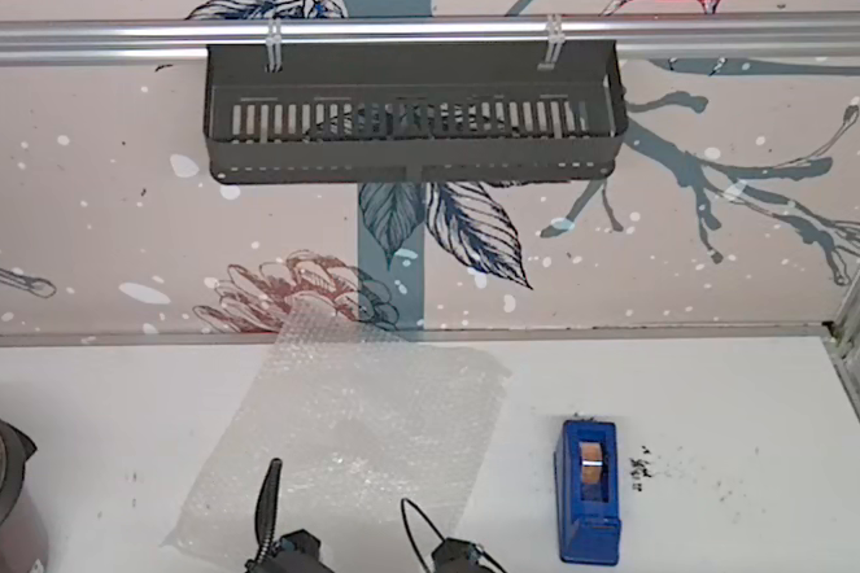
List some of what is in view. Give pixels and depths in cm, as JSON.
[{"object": "blue tape dispenser", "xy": [585, 455], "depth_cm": 102.5}, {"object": "black hanging wire basket", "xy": [306, 119], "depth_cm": 108.6}]
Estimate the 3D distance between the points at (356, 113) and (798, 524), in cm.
68.2
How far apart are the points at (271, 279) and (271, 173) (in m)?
0.30
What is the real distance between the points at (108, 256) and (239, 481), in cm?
34.2
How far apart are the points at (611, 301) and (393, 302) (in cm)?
28.8
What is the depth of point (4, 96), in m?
1.01
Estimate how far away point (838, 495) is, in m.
1.08
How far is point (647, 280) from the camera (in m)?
1.23
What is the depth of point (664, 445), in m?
1.13
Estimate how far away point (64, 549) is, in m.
1.04
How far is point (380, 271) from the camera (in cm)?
121.2
